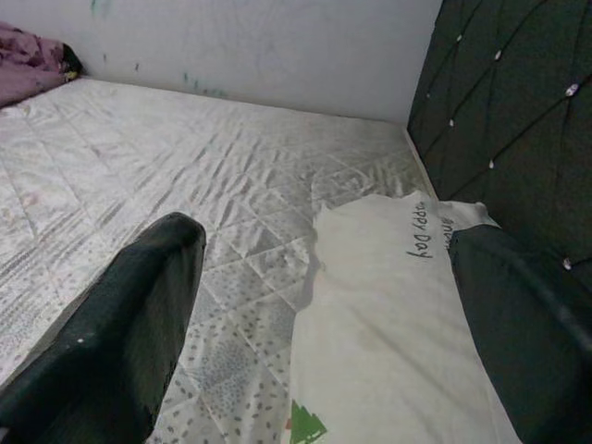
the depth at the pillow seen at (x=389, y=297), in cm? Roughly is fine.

44

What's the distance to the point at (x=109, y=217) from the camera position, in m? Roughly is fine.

0.75

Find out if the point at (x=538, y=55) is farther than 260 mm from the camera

Yes.

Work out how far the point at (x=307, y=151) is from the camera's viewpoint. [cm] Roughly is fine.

112

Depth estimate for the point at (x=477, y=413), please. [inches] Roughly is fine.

13

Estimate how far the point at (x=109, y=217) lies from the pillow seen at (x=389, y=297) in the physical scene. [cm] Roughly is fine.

58

